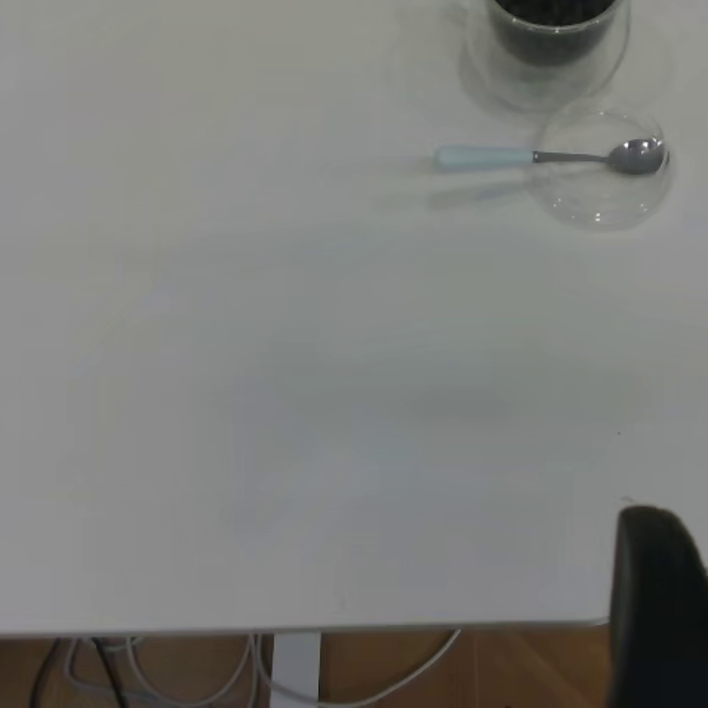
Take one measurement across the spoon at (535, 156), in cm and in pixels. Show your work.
Real size ~ 14.1 cm
Edge pixels: (434, 156), (664, 156)
Size in the image = 664 - 434 = 230 px
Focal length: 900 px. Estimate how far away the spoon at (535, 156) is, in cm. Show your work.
Depth = focal length * real size / size in the image = 900 * 14.1 / 230 = 55.2 cm
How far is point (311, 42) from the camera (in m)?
0.607
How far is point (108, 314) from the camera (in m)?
0.525
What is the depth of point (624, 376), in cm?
50.7
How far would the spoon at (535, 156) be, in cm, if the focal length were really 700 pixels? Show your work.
Depth = focal length * real size / size in the image = 700 * 14.1 / 230 = 42.9 cm
